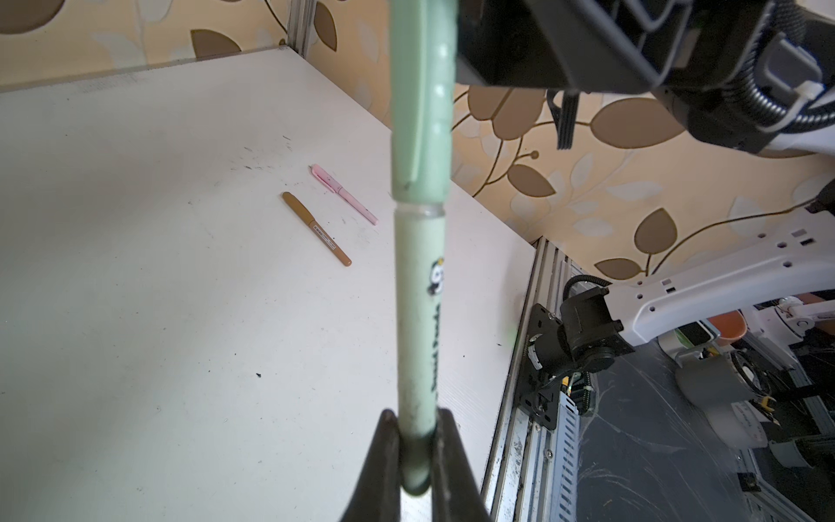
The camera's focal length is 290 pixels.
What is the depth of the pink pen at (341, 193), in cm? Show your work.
Actual span ≈ 14.0 cm
Opposite edges: (311, 166), (375, 224)
Apparent span = √((375 − 311)² + (224 − 166)²) = 86 px
Distance from the camera = focal length × actual span / apparent span = 290 × 14.0 / 86 = 47.2 cm
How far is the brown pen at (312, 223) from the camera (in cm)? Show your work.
Actual span ≈ 14.1 cm
Opposite edges: (283, 192), (351, 264)
Apparent span = √((351 − 283)² + (264 − 192)²) = 99 px
Distance from the camera = focal length × actual span / apparent span = 290 × 14.1 / 99 = 41.3 cm
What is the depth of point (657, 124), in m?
0.51
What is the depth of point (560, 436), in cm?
41.8
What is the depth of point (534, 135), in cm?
60.1
